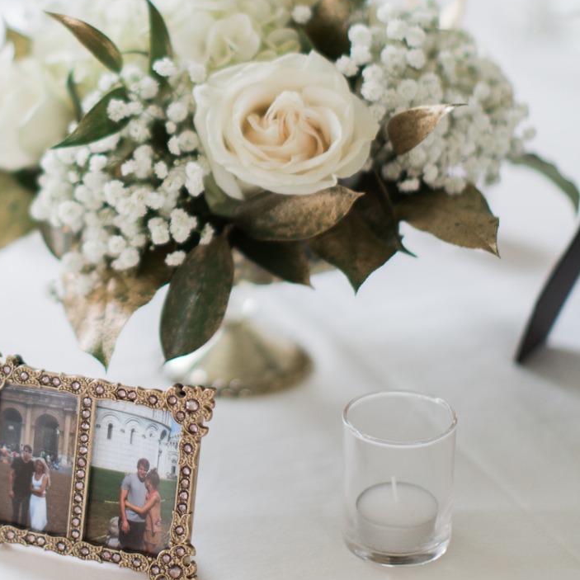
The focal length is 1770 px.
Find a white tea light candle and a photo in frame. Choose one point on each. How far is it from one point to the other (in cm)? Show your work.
White tea light candle: pixel (398, 476), depth ≈ 69.3 cm
Photo in frame: pixel (87, 469), depth ≈ 69.0 cm
Offset across the image ≈ 12.2 cm
Depth offset = 69.3 - 69.0 = 0.3 cm
Total distance = sqrt(offset across the image^2 + depth offset^2) = sqrt(12.2^2 + 0.3^2) = 12.2 cm
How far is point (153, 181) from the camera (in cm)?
73.2
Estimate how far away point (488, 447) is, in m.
0.766
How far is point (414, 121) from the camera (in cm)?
71.2
